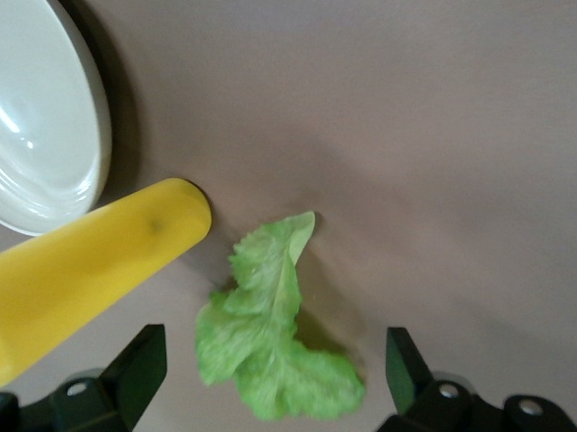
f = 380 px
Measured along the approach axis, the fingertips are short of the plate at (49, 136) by 13 cm.
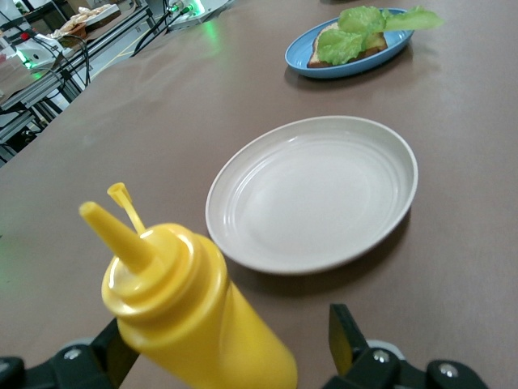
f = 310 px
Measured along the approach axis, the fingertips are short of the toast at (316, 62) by 34 cm.
